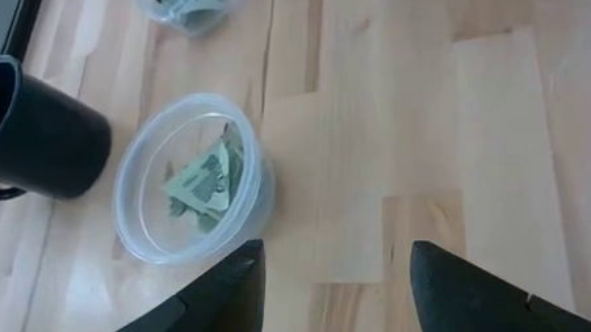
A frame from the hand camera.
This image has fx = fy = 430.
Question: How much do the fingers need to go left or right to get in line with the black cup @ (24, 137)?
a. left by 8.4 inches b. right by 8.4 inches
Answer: a

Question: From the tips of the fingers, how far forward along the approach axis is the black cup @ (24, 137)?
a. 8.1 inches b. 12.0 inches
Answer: a

